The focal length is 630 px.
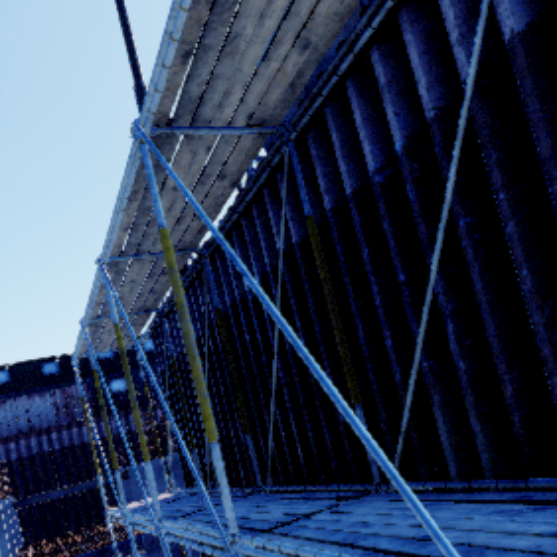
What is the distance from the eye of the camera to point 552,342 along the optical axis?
3.93m

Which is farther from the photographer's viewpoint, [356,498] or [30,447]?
[30,447]

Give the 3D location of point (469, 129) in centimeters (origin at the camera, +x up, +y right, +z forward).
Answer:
(111, 144, 467)

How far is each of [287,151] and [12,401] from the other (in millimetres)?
36834

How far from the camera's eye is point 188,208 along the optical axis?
8890 millimetres

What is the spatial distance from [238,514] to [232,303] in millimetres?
3579

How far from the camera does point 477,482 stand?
183 inches

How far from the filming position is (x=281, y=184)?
25.3ft

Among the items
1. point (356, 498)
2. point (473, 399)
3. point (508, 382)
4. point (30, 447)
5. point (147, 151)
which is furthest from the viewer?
point (30, 447)

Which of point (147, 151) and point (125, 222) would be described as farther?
point (125, 222)

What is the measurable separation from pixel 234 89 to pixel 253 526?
4.13 m

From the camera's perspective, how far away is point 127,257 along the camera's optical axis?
1028 centimetres

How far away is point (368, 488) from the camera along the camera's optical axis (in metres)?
6.40

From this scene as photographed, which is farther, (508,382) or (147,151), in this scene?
(147,151)

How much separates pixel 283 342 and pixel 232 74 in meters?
3.82

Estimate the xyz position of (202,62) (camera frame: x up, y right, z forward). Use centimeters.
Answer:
(177, -57, 569)

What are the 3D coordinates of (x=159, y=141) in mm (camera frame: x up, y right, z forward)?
(1339, -1123, 6873)

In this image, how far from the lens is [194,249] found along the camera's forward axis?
419 inches

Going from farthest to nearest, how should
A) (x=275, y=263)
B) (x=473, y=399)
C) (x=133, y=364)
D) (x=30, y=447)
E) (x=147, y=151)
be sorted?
(x=133, y=364) > (x=30, y=447) > (x=275, y=263) > (x=147, y=151) > (x=473, y=399)

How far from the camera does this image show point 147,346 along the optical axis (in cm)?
4556

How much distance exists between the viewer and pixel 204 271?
11.0 meters

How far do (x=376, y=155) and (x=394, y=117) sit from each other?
473 mm

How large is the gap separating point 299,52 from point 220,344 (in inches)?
247
